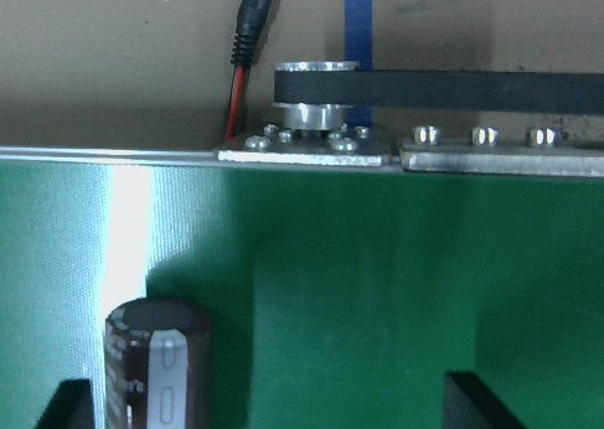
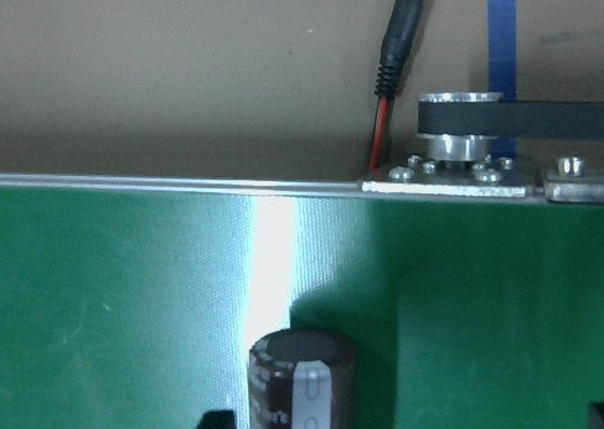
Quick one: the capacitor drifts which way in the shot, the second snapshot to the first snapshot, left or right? left
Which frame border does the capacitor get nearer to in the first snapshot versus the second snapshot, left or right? left
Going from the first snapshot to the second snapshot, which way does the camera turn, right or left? left
